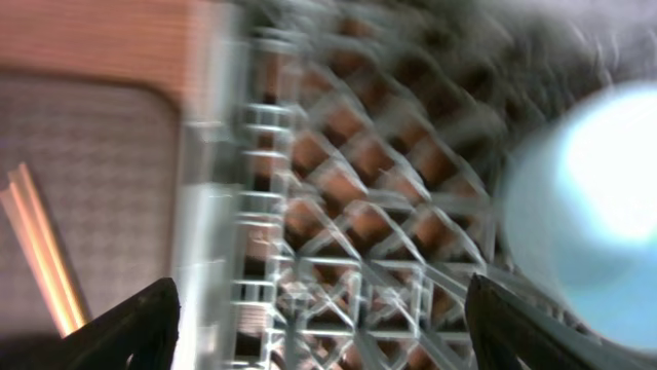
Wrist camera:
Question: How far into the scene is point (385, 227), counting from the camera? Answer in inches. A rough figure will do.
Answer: 11 in.

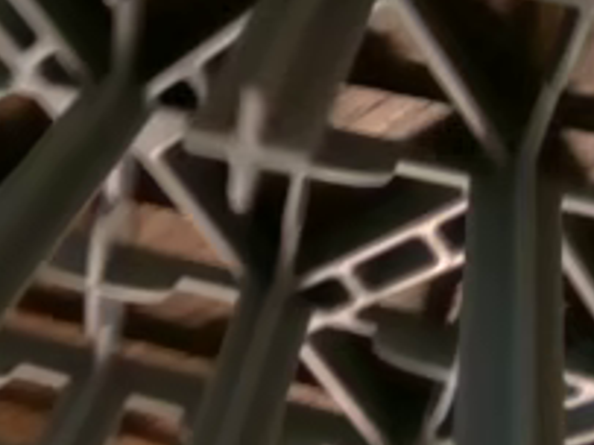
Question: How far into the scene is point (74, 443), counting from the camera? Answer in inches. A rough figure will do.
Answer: 8 in.

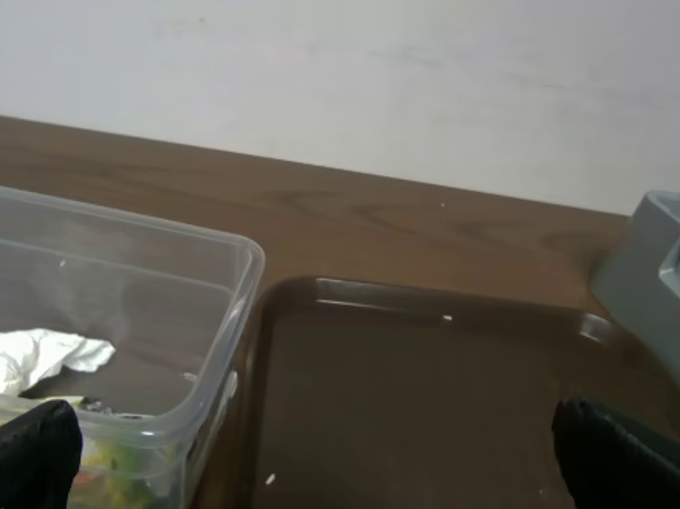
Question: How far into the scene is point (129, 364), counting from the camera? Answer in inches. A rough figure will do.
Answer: 12 in.

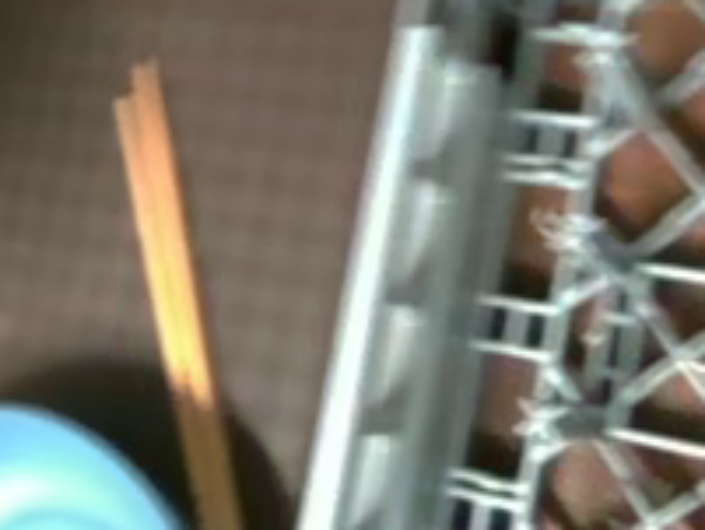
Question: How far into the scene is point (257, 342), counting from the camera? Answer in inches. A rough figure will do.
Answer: 18 in.

